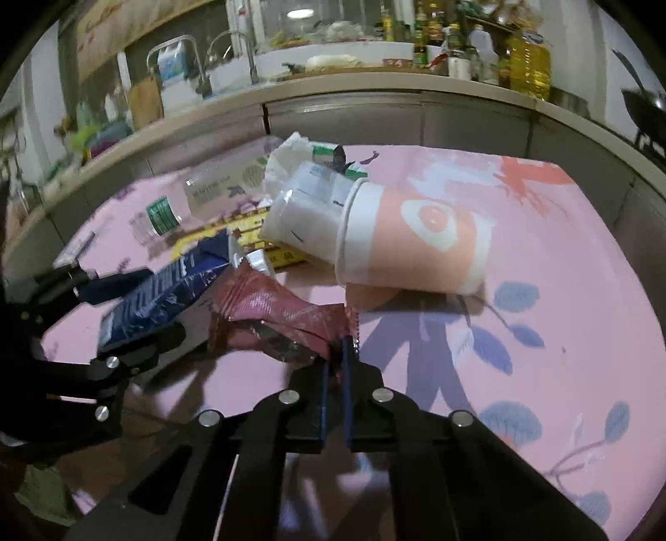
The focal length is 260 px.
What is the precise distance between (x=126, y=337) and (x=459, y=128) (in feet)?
2.48

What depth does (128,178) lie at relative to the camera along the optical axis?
0.55 meters

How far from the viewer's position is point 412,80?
1.438ft

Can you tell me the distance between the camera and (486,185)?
0.820 feet

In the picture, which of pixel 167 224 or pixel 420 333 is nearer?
pixel 420 333

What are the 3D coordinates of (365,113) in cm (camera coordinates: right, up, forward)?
(7.3, 41.1, 51.2)

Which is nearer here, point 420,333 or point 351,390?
point 351,390

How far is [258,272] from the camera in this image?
116 millimetres

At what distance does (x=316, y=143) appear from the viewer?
0.765 feet

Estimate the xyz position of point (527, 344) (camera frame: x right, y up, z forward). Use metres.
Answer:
(0.120, -0.037, 0.124)

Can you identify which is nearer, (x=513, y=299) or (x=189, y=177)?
(x=513, y=299)

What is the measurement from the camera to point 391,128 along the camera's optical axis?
1.774 ft

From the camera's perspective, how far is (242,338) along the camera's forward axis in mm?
105

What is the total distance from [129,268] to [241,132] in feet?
1.49

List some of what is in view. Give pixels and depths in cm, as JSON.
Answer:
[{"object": "pink paper cup", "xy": [416, 236], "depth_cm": 12.2}, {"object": "red wrapper", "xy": [274, 320], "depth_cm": 10.1}]

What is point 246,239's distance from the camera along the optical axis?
0.19m

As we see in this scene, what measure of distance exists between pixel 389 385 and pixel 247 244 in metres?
0.14

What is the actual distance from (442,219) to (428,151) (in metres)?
0.28
